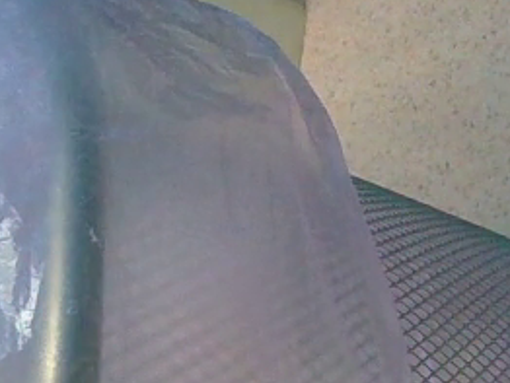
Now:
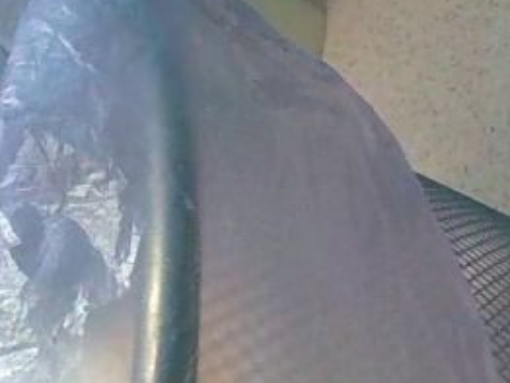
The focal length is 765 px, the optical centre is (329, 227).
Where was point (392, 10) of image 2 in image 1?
[370, 4]
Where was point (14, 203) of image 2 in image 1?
out of view
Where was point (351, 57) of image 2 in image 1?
[331, 52]
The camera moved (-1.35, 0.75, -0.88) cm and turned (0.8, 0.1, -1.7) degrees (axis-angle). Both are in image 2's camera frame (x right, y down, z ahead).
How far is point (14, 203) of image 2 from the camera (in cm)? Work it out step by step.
Match in image 1: out of view, so can't triangulate
Depth by eye: about 11.1 cm
